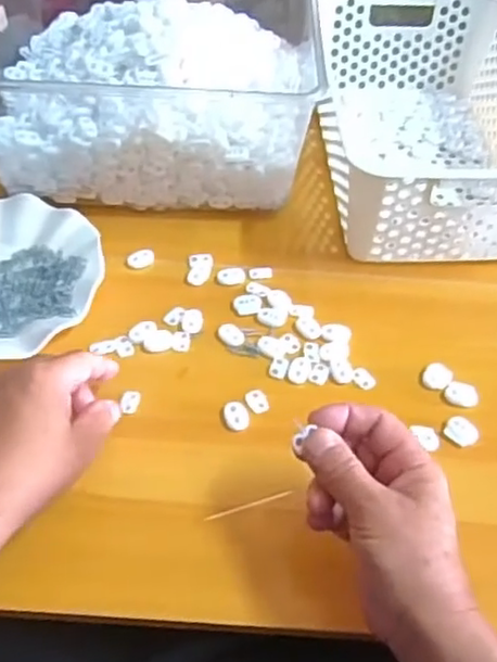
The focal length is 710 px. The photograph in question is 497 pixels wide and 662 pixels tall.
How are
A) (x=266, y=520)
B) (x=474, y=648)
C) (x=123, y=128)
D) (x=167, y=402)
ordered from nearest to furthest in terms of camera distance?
1. (x=474, y=648)
2. (x=266, y=520)
3. (x=167, y=402)
4. (x=123, y=128)

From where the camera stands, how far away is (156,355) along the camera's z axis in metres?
0.554

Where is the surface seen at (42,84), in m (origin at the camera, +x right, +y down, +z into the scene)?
(-0.178, -0.215, 0.624)

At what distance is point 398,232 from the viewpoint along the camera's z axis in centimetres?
58.2

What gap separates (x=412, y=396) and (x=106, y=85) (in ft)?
1.181

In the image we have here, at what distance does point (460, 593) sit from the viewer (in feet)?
1.176

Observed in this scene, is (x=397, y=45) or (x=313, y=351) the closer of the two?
(x=313, y=351)

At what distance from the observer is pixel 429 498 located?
38.3cm

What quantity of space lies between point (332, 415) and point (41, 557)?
0.683 feet

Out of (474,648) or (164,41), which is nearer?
(474,648)

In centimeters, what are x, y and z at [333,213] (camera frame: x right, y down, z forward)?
(8.1, -11.1, 66.5)

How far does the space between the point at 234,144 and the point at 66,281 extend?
0.178m

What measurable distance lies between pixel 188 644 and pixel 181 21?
0.516 metres

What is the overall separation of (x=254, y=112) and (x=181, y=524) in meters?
0.348

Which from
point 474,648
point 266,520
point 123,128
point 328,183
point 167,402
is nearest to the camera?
point 474,648

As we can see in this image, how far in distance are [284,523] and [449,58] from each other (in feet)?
1.809

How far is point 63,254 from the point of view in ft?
1.984

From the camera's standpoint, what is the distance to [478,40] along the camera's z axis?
74.6 cm

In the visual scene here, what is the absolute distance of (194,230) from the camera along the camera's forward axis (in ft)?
2.128

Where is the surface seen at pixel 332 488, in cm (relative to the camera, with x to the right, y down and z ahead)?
(4.7, 8.8, 39.6)

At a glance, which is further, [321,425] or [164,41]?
[164,41]

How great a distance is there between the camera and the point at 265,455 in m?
0.496

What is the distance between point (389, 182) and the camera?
54.0 cm
